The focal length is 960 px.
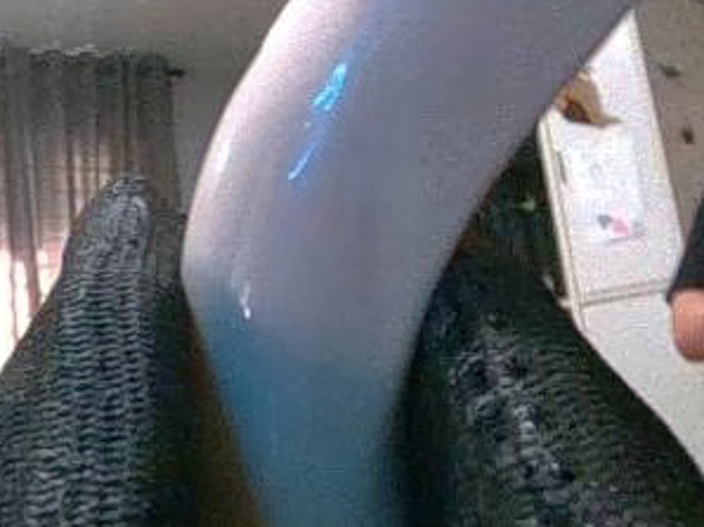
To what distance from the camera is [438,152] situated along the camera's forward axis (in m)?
0.074

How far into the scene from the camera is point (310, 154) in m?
0.072

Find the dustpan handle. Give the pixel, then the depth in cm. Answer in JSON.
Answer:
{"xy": [433, 140], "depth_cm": 7.3}

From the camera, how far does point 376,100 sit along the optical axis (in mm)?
72

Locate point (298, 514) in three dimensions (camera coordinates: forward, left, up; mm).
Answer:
(76, 4, -19)

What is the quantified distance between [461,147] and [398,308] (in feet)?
0.043

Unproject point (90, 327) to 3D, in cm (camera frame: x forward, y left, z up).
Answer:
(6.8, 1.9, -0.5)

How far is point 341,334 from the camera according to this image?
0.073 m

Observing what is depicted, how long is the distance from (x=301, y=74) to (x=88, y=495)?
0.035 m

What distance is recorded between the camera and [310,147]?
0.072m

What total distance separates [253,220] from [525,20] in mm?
26

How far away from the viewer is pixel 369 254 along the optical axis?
0.073m

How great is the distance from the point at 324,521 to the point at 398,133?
30mm

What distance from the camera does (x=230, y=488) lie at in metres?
0.077

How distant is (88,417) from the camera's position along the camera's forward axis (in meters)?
0.061
